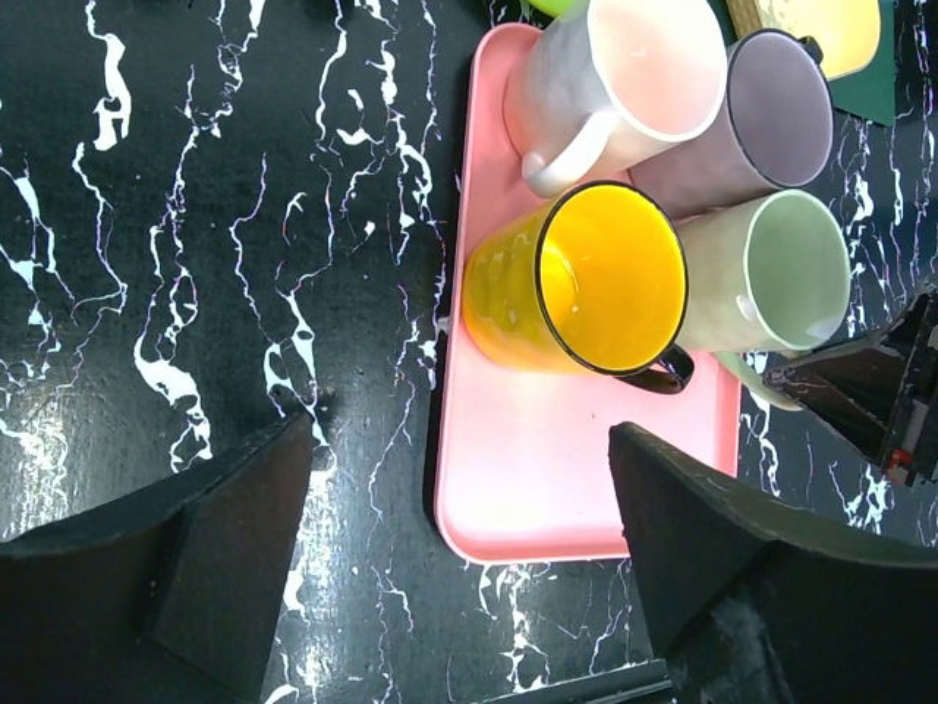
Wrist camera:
**Question:** Suppose a pointer is wrongly resting on the yellow mug near (x=585, y=277) instead of the grey-purple mug near (x=755, y=118). To fix it, should it slide right or left in the picture?
1. left
2. right
**Answer:** 2

**Question:** If you read the photo like a line of Hebrew text, does the pinkish-white mug near (x=622, y=75) come before or after the middle?
1. after
2. before
**Answer:** 2

**Question:** If you stood in front of the camera looking at it, would the grey-purple mug near (x=755, y=118) be on your right?
1. yes
2. no
**Answer:** 2

**Question:** In a y-up frame laid over the photo, is the y component of the offset vector from the yellow mug near (x=585, y=277) toward the pinkish-white mug near (x=622, y=75) negative or positive?
1. negative
2. positive
**Answer:** 2

**Question:** In standard image coordinates, where y grows downward, which of the pinkish-white mug near (x=622, y=75) or the yellow mug near (x=585, y=277) has the larger y value?
1. the yellow mug
2. the pinkish-white mug
**Answer:** 1

**Question:** Is the pinkish-white mug near (x=622, y=75) lost if only the right half of the frame is kept?
1. no
2. yes
**Answer:** 1

